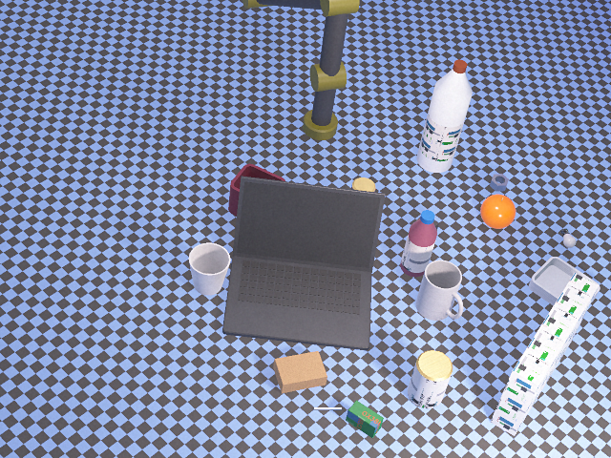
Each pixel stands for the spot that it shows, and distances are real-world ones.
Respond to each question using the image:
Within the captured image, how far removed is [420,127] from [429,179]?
0.181 metres

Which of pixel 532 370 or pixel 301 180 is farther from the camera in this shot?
pixel 301 180

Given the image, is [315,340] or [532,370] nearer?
[532,370]

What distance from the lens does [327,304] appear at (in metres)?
2.489

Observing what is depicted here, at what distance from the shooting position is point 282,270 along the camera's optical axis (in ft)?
8.325

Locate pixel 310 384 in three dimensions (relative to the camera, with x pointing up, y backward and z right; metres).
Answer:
(-0.316, -2.348, 0.011)

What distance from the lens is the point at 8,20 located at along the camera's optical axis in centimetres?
300.0

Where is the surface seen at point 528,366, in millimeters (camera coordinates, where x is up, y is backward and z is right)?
(-266, -2221, 429)

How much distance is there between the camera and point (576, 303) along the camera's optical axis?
2.337m

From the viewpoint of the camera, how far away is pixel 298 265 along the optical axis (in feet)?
8.374

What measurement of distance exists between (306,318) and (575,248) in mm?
683

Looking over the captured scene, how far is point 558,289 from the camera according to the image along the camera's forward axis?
102.37 inches

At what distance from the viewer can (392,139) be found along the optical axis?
9.396 ft

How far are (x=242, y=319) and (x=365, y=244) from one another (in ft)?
1.049

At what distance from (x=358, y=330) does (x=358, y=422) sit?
0.233m

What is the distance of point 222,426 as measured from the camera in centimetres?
228.0

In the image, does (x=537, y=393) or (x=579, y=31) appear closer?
(x=537, y=393)
